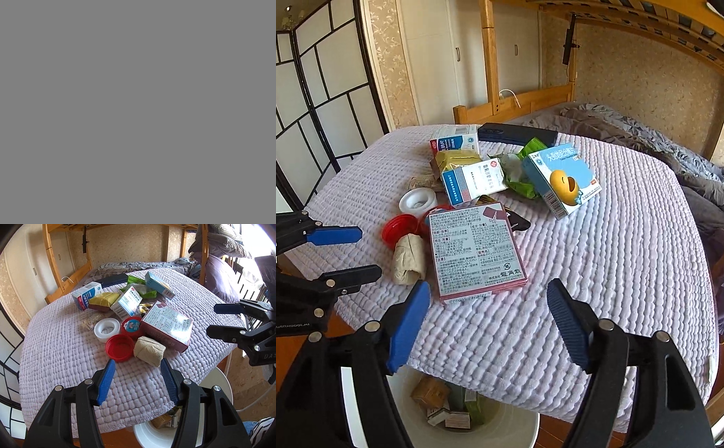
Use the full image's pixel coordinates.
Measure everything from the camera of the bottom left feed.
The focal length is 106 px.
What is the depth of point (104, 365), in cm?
16.0
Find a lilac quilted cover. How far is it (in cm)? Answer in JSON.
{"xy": [57, 354], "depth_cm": 17.0}
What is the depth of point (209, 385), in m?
0.25
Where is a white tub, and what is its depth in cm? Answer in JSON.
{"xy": [106, 329], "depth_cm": 19.3}
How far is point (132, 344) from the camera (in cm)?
17.0
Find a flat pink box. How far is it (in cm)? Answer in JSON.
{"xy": [168, 326], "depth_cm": 16.5}
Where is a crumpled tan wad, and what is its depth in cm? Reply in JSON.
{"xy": [149, 351], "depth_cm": 14.1}
